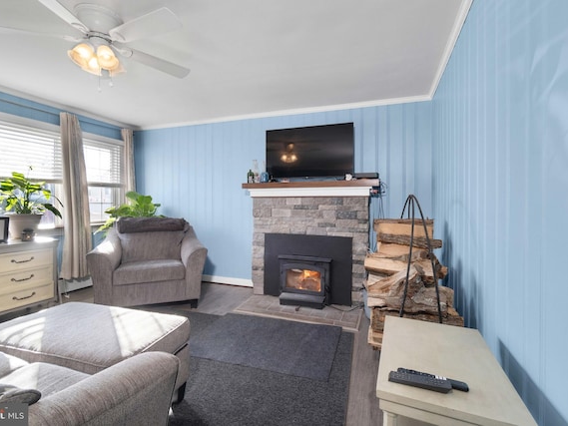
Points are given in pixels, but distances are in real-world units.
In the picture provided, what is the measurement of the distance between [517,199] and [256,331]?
2136 mm

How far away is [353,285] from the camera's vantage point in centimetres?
324

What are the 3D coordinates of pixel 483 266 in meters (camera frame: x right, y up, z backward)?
(0.97, -0.26, -1.44)

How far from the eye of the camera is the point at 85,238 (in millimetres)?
3646

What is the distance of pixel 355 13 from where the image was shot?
185 centimetres

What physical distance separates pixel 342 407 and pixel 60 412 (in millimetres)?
1411

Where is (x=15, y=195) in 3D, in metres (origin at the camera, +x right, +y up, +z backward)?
(-2.86, 0.19, -3.03)

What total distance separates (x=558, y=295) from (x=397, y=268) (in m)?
1.01

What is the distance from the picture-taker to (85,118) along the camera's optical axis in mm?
3845

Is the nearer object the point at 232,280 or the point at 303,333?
the point at 303,333

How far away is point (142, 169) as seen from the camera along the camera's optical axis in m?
4.62

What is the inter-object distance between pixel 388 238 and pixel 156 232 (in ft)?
9.03

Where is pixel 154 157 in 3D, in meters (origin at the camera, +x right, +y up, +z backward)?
(-2.05, 0.88, -4.52)

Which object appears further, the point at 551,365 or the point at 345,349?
the point at 345,349

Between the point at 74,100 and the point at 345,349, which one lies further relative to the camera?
the point at 74,100

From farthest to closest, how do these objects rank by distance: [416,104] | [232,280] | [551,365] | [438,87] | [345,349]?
1. [232,280]
2. [416,104]
3. [438,87]
4. [345,349]
5. [551,365]

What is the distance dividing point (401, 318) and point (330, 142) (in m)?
2.52

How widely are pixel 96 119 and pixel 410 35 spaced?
13.0 ft

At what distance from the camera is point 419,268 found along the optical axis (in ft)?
5.02

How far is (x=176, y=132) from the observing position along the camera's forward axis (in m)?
4.36

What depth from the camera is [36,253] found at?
115 inches

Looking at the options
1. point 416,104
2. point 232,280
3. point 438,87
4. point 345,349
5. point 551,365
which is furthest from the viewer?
point 232,280

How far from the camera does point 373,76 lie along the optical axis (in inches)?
108
